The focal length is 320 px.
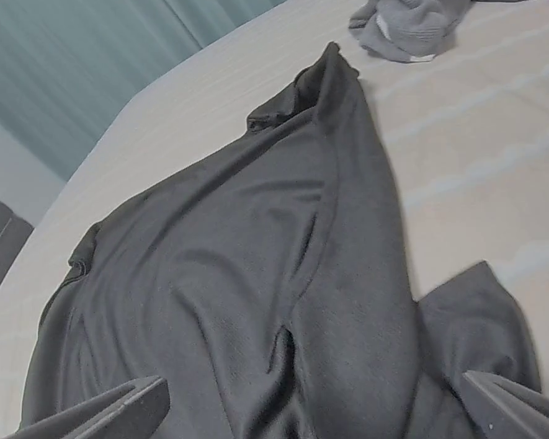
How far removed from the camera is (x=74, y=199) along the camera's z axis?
77.6cm

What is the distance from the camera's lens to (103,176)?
727 millimetres

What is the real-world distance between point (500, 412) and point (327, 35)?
0.601m

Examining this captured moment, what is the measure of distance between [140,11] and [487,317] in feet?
6.045

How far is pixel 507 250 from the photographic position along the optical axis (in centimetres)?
15.3

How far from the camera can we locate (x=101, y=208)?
0.579 meters

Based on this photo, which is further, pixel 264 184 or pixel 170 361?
pixel 264 184

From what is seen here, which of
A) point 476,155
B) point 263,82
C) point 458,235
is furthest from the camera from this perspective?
point 263,82

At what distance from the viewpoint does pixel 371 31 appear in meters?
0.359

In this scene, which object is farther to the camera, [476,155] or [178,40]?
[178,40]

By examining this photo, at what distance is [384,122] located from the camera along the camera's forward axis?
283 mm

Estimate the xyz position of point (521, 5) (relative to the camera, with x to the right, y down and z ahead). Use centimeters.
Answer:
(30.9, -27.9, 29.3)

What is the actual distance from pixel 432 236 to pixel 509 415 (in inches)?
5.50

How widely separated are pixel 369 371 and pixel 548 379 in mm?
86

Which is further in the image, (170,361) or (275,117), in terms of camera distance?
(275,117)

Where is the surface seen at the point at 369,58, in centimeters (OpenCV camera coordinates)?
(12.1, -21.1, 38.1)

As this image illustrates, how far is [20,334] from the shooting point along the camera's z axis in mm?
468

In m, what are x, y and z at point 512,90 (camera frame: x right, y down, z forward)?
(0.201, -0.112, 0.220)

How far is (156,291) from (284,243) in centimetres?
14.9

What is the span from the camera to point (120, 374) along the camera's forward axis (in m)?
0.260

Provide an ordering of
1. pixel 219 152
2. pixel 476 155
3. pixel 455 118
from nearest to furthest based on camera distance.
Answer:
1. pixel 476 155
2. pixel 455 118
3. pixel 219 152

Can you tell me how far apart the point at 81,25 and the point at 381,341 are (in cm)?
202.7

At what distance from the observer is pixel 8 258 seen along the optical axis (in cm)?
189.3
